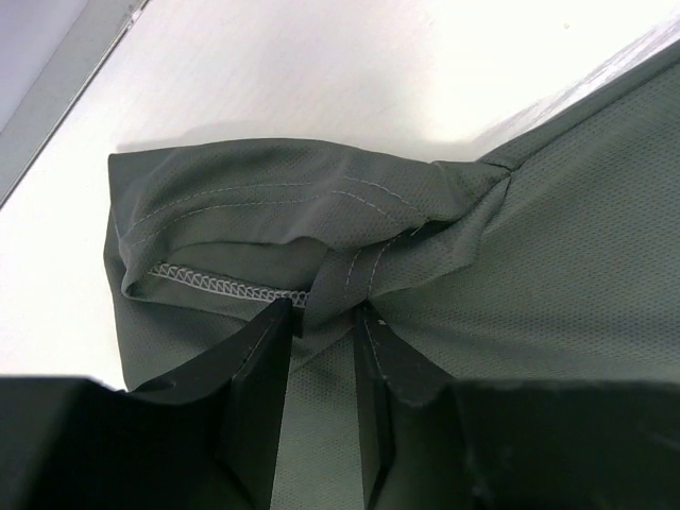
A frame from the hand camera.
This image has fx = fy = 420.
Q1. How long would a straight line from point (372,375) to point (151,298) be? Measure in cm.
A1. 10.6

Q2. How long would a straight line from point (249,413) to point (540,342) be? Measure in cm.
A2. 9.3

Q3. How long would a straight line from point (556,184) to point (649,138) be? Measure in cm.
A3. 2.7

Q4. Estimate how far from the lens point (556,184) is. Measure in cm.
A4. 12.0

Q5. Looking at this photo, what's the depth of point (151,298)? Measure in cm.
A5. 15.5

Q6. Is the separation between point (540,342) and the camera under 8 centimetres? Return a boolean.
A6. False

